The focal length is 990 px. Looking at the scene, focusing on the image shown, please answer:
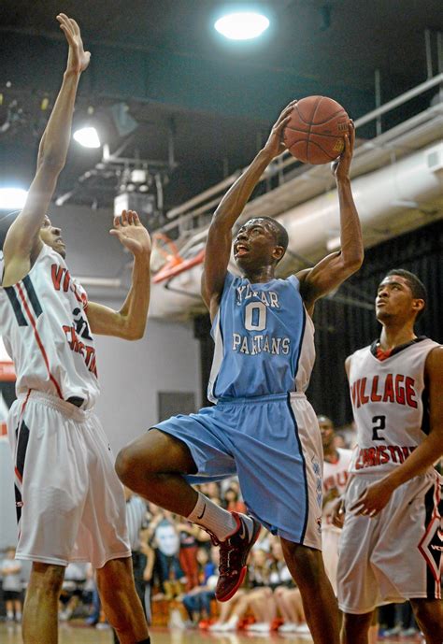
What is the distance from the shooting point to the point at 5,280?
4.70m

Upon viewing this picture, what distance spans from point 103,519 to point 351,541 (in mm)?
1375

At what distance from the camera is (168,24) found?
1191cm

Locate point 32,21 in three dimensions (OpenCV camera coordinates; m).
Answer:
(-2.24, -3.55, 11.68)

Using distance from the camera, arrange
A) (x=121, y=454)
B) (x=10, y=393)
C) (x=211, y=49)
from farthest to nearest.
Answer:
(x=10, y=393) → (x=211, y=49) → (x=121, y=454)

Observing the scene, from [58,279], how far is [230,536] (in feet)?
4.88

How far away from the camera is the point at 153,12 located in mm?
11641

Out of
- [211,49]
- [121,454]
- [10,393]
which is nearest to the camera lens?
[121,454]

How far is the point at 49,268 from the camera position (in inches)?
189

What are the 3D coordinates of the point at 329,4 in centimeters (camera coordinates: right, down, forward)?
(126, -370, 1150)

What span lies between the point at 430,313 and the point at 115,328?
10021 mm

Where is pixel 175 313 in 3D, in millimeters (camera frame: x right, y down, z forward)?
(-921, -168, 19656)

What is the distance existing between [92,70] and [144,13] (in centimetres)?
106

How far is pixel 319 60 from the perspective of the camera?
42.3ft

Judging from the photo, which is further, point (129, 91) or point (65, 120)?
point (129, 91)

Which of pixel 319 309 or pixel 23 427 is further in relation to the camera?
pixel 319 309

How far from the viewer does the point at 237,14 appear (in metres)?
10.5

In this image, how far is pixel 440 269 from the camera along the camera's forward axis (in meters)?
14.6

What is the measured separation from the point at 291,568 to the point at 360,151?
9.74 m

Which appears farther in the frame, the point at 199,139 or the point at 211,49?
the point at 199,139

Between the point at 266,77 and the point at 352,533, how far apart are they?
357 inches

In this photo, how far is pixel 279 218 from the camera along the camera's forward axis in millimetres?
15820

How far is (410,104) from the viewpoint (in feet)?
46.5
